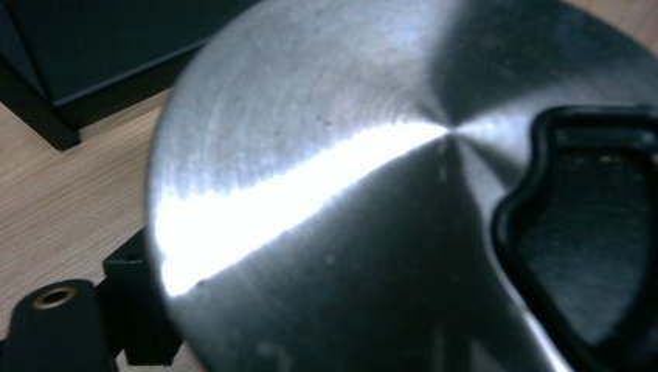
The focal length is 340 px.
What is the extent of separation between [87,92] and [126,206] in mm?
64

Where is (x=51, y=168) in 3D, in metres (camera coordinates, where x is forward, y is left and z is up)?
(0.167, 0.138, 0.009)

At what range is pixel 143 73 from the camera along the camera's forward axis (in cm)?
18.3

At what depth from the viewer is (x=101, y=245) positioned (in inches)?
5.97

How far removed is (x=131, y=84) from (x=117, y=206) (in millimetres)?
69

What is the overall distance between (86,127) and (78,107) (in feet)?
0.043

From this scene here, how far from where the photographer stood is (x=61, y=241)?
0.152 m

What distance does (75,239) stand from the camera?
0.152 metres

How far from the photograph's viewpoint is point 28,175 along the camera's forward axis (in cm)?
16.4

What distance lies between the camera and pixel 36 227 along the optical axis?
15.4cm

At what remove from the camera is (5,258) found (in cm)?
14.7

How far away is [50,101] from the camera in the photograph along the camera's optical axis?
0.161m

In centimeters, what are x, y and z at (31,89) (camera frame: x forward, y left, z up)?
(14.6, 13.0, 4.3)

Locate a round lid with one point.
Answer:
[334,194]
